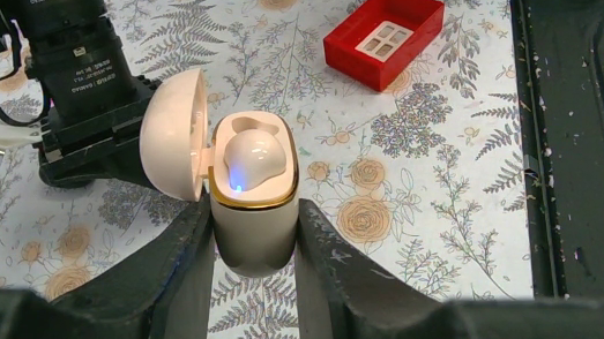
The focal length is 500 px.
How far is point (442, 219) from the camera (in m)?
0.362
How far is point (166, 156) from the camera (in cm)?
11.2
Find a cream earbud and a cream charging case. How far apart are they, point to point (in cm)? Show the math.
Cream earbud: at (253, 150), depth ≈ 11.8 cm
Cream charging case: at (256, 213), depth ≈ 11.5 cm
Gap across the image ≈ 1.5 cm
Depth gap = 11.8 - 11.5 = 0.3 cm
Straight-line distance = √(gap across the image² + depth gap²) = √(1.5² + 0.3²) = 1.5 cm
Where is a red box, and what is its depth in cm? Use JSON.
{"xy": [400, 6], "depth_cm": 48.1}
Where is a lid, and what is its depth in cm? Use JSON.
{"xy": [174, 118], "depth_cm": 11.6}
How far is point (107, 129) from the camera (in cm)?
32.8
